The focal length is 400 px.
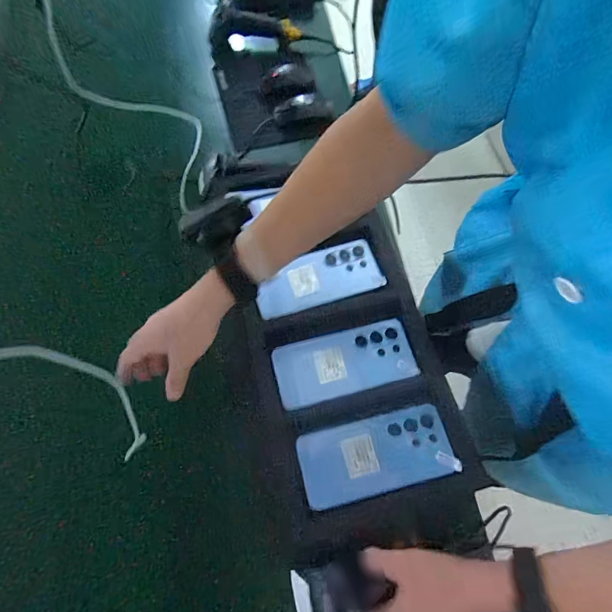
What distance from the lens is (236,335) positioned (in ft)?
1.62

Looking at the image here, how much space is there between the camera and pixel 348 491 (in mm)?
434

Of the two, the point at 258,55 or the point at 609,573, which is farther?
the point at 258,55

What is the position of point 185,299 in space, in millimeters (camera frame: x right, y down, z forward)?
(-116, -6, 388)

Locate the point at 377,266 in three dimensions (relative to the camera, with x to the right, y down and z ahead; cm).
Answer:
(9.9, -5.4, 55.4)

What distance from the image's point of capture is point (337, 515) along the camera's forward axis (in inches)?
16.75

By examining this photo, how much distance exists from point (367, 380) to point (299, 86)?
0.59 meters

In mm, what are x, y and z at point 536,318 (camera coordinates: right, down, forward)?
(195, 11, 340)

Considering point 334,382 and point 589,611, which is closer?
point 589,611

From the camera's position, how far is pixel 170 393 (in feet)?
1.41

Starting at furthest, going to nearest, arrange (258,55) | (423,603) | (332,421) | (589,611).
1. (258,55)
2. (332,421)
3. (423,603)
4. (589,611)

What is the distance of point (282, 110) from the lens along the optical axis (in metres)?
0.74

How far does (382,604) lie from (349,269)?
1.215 feet

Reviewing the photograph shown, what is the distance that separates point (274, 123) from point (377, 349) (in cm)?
47.7

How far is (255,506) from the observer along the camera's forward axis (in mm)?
434

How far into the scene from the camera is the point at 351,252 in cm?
55.2

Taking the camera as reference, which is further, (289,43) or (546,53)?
(289,43)

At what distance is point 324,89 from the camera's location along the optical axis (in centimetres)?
76.0

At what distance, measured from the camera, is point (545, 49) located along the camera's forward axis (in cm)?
22.4

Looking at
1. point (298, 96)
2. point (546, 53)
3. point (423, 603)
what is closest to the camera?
point (546, 53)

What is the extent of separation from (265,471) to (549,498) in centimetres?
40.6

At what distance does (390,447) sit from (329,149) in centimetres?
32.2

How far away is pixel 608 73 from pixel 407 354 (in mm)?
340
